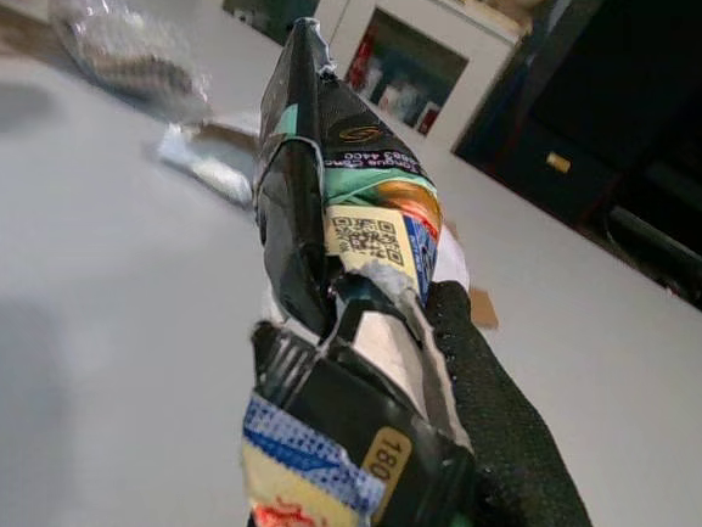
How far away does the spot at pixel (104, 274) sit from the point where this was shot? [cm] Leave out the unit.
21.8
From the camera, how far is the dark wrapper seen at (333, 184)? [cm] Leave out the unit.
8.4
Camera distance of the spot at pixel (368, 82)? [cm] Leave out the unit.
114.1
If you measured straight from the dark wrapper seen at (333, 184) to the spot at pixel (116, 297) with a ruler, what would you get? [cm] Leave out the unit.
16.2
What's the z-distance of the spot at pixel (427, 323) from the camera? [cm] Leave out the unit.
6.8
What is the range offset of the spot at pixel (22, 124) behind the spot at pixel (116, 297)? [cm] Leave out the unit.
6.9
